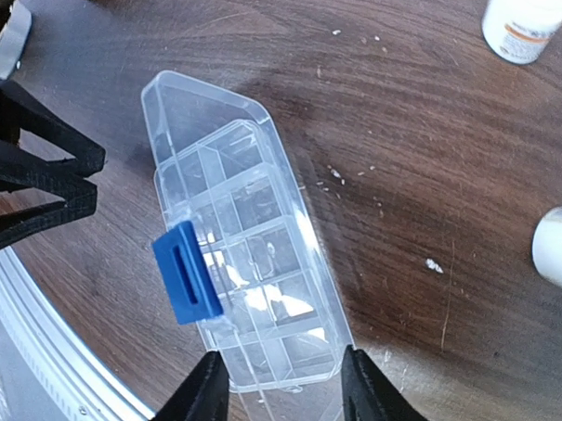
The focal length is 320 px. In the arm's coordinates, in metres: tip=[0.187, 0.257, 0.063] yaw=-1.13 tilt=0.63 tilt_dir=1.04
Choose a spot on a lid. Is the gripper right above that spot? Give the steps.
Lid: pixel (232, 204)
Where the gripper would land: (323, 324)
Error right in the picture ~ -0.042 m
Error up in the picture ~ 0.056 m
Picture right, in the arm's axes = (cos(yaw), sin(yaw)) = (cos(-1.13), sin(-1.13)) = (0.427, -0.904)
Picture up, in the arm's axes = (-sin(yaw), cos(yaw)) = (0.904, 0.427)
Move = error right * picture right + error up * picture up = -0.042 * (0.427, -0.904) + 0.056 * (0.904, 0.427) = (0.033, 0.062) m
Goal = tip + move = (0.187, 0.257) + (0.033, 0.062) = (0.220, 0.319) m
Length of the move = sqrt(0.033**2 + 0.062**2) = 0.070 m
Lined up (within 0.02 m)? 0.070 >= 0.02, so no
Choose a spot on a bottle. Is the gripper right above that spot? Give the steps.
Bottle: pixel (511, 36)
Where the gripper would land: (323, 324)
Error right in the picture ~ 0.095 m
Error up in the picture ~ 0.121 m
Picture right, in the arm's axes = (cos(yaw), sin(yaw)) = (cos(-1.13), sin(-1.13)) = (0.427, -0.904)
Picture up, in the arm's axes = (-sin(yaw), cos(yaw)) = (0.904, 0.427)
Move = error right * picture right + error up * picture up = 0.095 * (0.427, -0.904) + 0.121 * (0.904, 0.427) = (0.150, -0.034) m
Goal = tip + move = (0.187, 0.257) + (0.150, -0.034) = (0.337, 0.223) m
Length of the move = sqrt(0.150**2 + (-0.034)**2) = 0.154 m
Lined up (within 0.02 m)? 0.154 >= 0.02, so no
